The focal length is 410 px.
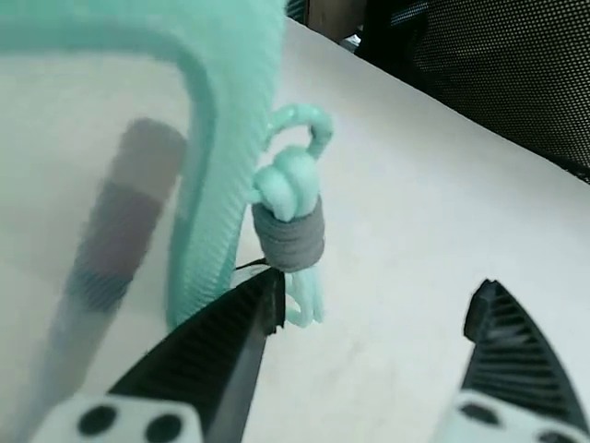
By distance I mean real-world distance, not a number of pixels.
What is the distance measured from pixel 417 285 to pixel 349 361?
0.070m

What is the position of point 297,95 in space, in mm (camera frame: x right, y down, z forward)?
(-6, -108, 357)

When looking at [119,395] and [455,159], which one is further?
[455,159]

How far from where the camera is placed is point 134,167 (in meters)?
0.276

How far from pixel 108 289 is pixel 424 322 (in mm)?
179

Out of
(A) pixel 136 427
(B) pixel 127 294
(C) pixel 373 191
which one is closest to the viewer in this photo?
(A) pixel 136 427

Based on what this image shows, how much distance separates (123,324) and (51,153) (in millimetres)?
132

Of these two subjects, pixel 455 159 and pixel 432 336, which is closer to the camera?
pixel 432 336

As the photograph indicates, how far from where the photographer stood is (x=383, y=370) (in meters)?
0.224

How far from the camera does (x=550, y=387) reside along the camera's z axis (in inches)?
3.26

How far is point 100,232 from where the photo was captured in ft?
0.796

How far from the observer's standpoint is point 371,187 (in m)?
0.308

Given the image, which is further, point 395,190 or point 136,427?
point 395,190

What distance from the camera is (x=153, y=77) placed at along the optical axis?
1.054 feet

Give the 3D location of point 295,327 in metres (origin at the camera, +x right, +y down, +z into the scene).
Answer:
(-0.005, 0.058, 0.230)

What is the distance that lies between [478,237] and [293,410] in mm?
179

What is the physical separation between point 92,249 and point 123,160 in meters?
0.071

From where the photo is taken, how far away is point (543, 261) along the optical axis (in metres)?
0.293

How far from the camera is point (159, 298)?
224mm

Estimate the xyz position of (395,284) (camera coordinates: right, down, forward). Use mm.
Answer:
(57, 39, 259)

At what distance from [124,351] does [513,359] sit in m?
0.178

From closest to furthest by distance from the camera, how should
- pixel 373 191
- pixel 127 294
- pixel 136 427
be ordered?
1. pixel 136 427
2. pixel 127 294
3. pixel 373 191

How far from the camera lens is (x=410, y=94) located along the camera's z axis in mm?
390
